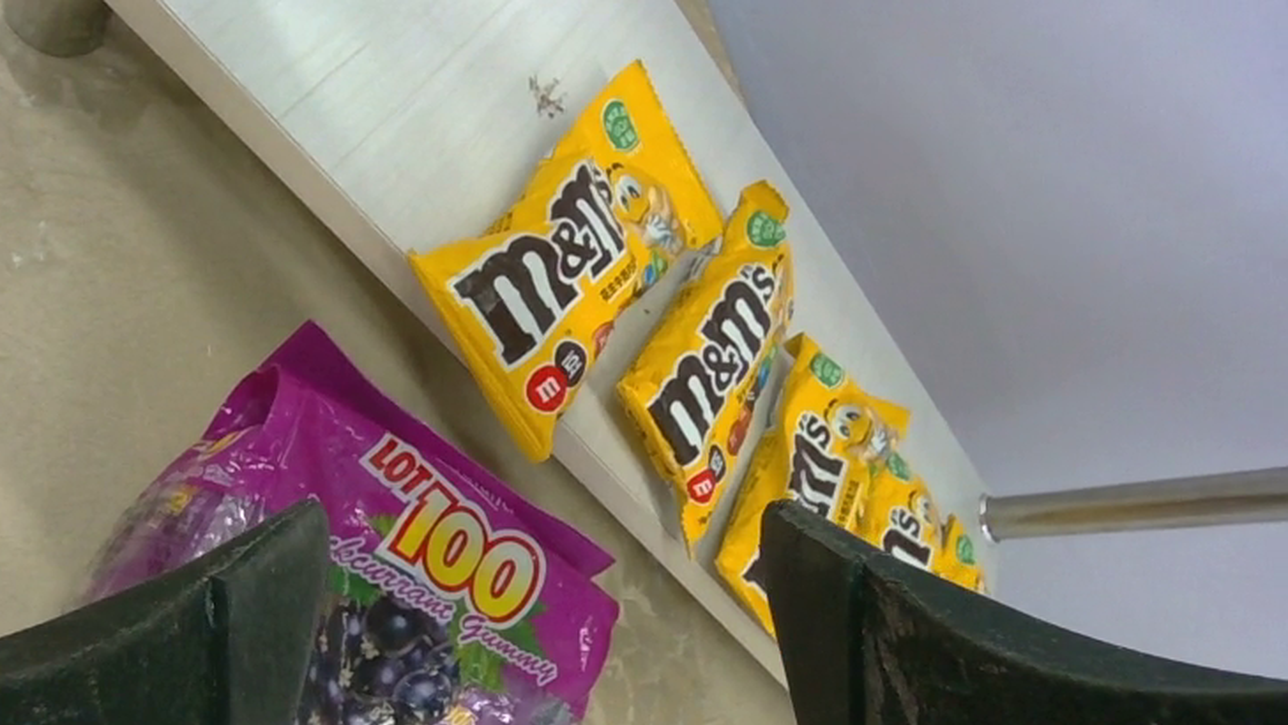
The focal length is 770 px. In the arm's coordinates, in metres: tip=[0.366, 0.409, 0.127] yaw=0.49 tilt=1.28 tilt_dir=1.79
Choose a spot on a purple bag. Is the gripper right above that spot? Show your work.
Purple bag: at (463, 641)
Spot straight below the gripper: (372, 552)
Error right in the picture: about 0.027 m
Error up in the picture: about -0.022 m
Picture right, in the arm's axes = (cos(yaw), sin(yaw)) = (cos(0.49), sin(0.49)) = (0.882, 0.471)
Picture up, in the arm's axes = (-sin(yaw), cos(yaw)) = (-0.471, 0.882)
Move = error right * picture right + error up * picture up = 0.027 * (0.882, 0.471) + (-0.022) * (-0.471, 0.882) = (0.034, -0.007) m
New position = tip + move = (0.366, 0.409) + (0.034, -0.007) = (0.400, 0.402) m
Length of the move = sqrt(0.034^2 + (-0.007)^2) = 0.035 m
Lined up (within 0.02 m)? 0.035 >= 0.02, so no
